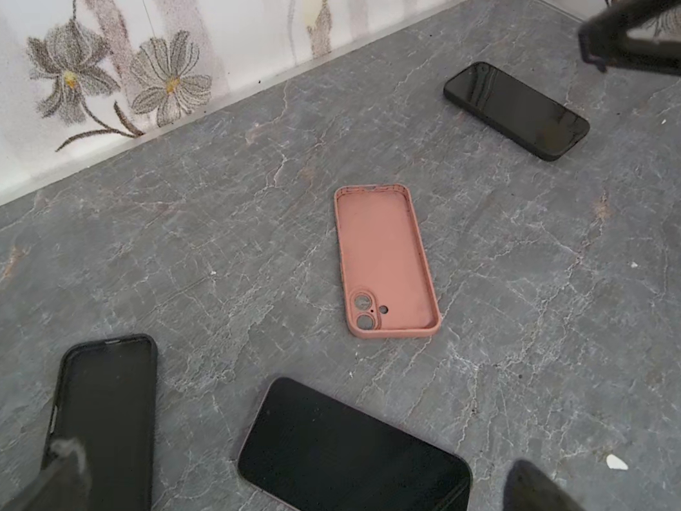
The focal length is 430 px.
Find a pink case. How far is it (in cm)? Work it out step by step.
Pixel: (388, 287)
Edges: (341, 266), (425, 257)
Apparent span = sqrt((425 - 341)^2 + (266 - 257)^2) = 84 px
True span: about 7.5 cm
Depth = focal length * true span / apparent span = 430 * 7.5 / 84 = 38.4 cm
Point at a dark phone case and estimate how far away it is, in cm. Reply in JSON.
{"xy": [147, 361], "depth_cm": 34.1}
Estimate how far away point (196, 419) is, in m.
0.318
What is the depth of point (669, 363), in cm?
32.3
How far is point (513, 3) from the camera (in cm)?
62.9
